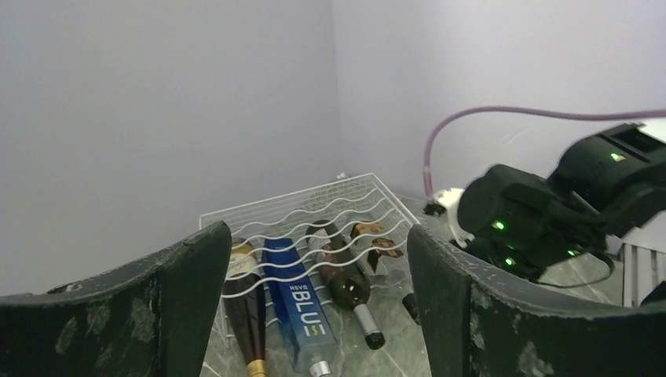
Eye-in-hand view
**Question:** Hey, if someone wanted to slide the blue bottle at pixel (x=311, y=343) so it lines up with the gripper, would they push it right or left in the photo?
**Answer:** right

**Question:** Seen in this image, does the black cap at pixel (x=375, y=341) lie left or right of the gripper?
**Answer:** right

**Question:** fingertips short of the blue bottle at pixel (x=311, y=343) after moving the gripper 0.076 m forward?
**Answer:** no

